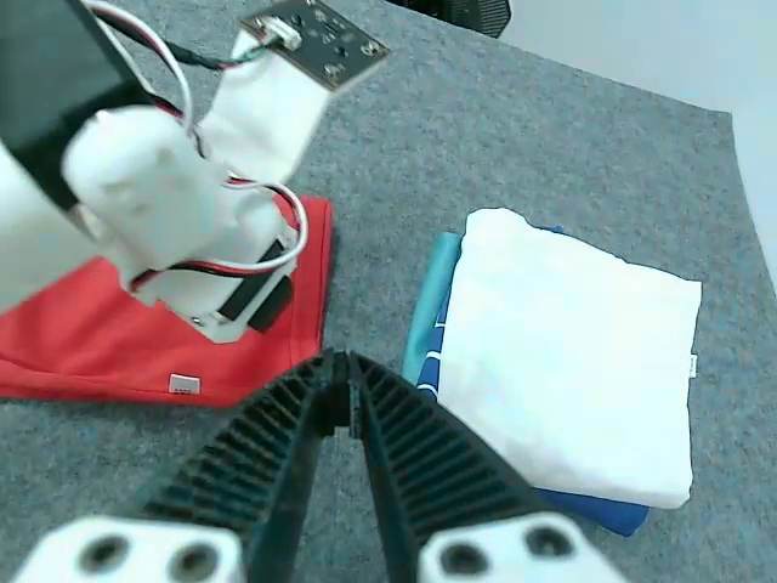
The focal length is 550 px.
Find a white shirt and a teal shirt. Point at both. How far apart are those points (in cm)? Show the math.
White shirt: at (571, 364), depth ≈ 34.3 cm
Teal shirt: at (426, 310), depth ≈ 37.0 cm
Offset across the image ≈ 9.3 cm
Depth offset = 37.0 − 34.3 = 2.7 cm
Straight-line distance = √(offset across the image² + depth offset²) = √(9.3² + 2.7²) = 9.7 cm
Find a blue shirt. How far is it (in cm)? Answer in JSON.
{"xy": [596, 509], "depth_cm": 31.7}
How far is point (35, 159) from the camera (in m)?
0.124
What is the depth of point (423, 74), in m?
0.485
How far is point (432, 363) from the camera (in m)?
0.340
